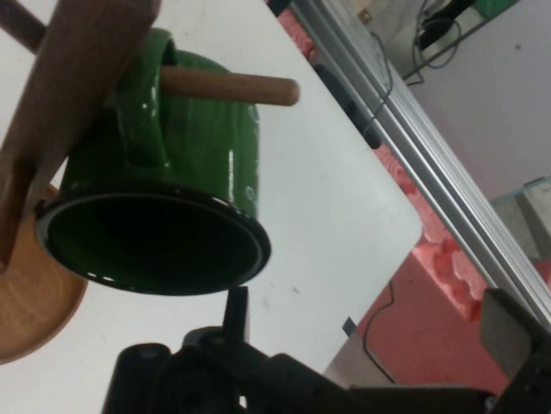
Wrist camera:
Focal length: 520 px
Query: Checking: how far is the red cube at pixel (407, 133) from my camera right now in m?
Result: This photo doesn't show any red cube.
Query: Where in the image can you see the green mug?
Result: (184, 147)
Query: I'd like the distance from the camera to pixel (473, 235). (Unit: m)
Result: 0.863 m
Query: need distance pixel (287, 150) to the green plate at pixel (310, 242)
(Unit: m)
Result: This photo doesn't show any green plate.
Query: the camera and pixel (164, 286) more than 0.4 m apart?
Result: No
